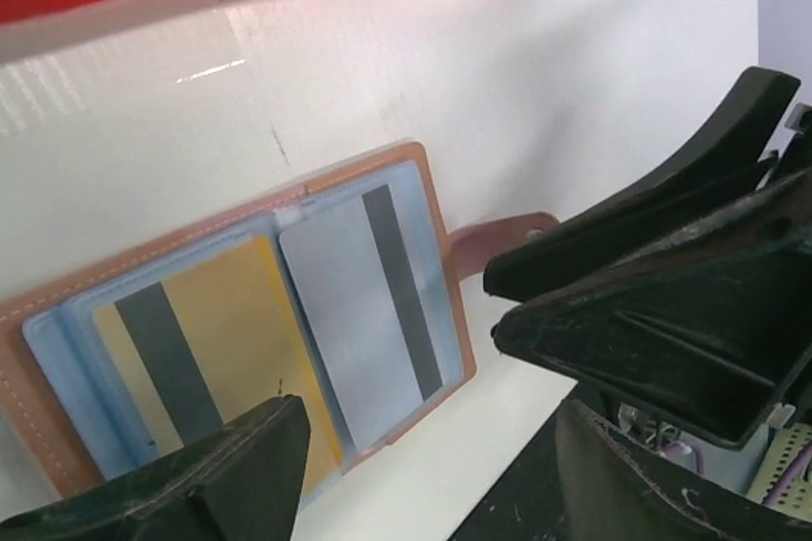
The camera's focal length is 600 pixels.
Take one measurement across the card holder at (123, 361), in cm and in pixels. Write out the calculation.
Real span ≈ 15.5 cm
Edge pixels: (29, 448), (456, 277)
Span in the image = sqrt((456 - 29)^2 + (448 - 277)^2) = 460 px
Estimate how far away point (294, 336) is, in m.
0.187
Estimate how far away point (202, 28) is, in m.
0.162
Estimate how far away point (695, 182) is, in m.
0.202
